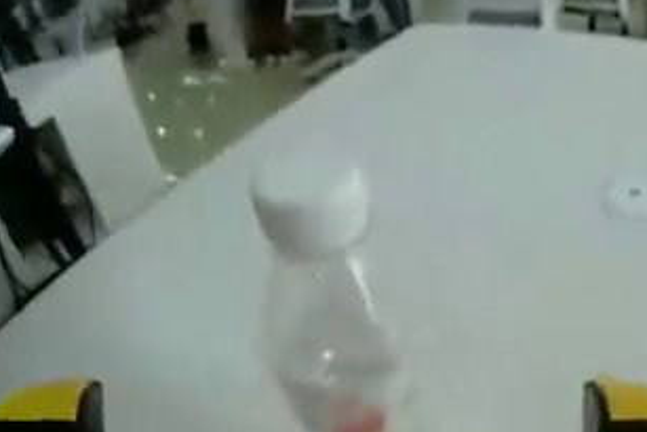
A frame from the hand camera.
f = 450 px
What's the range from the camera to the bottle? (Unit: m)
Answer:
0.140
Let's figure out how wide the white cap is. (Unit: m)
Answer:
0.030
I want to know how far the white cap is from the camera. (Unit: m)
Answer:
0.116
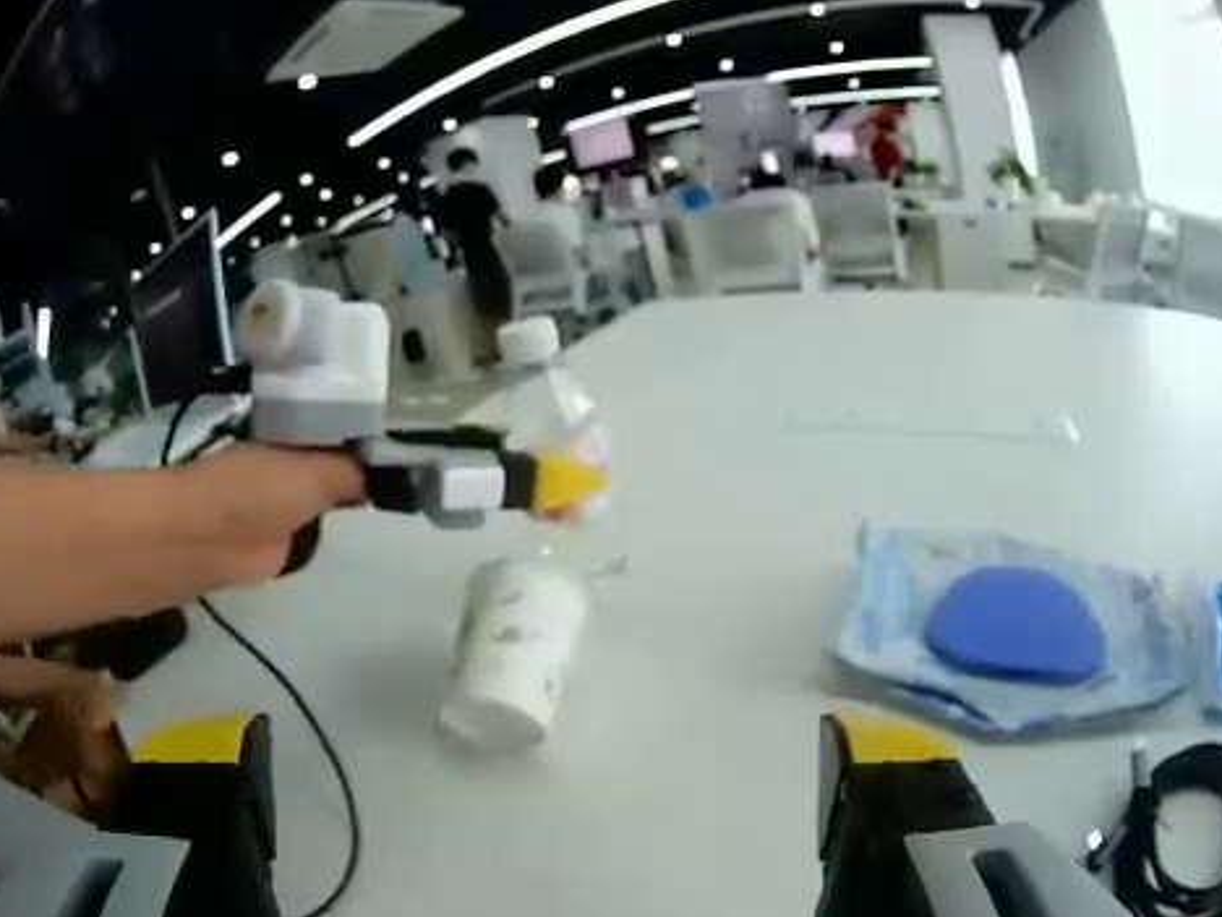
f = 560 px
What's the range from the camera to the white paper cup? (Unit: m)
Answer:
0.269
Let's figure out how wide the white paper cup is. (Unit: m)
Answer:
0.055
